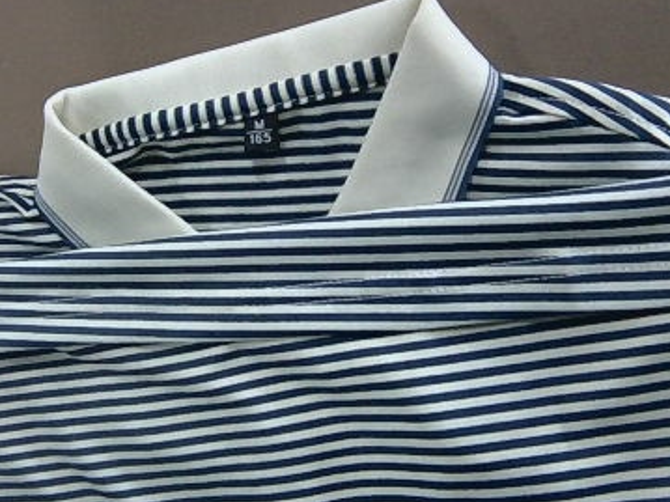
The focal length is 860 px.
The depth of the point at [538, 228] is 30 cm.
